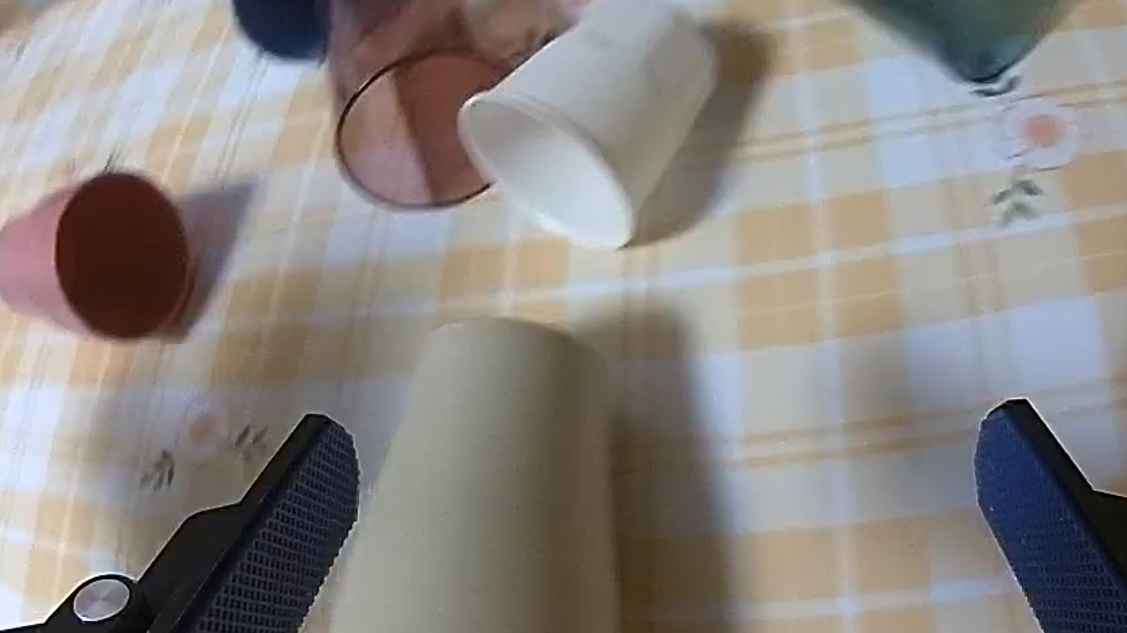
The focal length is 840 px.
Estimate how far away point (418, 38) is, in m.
0.262
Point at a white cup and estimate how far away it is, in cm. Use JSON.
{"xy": [587, 128], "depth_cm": 23.0}
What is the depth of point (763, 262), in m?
0.254
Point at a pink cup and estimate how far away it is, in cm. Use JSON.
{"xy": [101, 261], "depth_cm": 29.1}
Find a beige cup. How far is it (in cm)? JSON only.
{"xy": [474, 618], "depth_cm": 15.6}
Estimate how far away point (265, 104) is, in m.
0.373
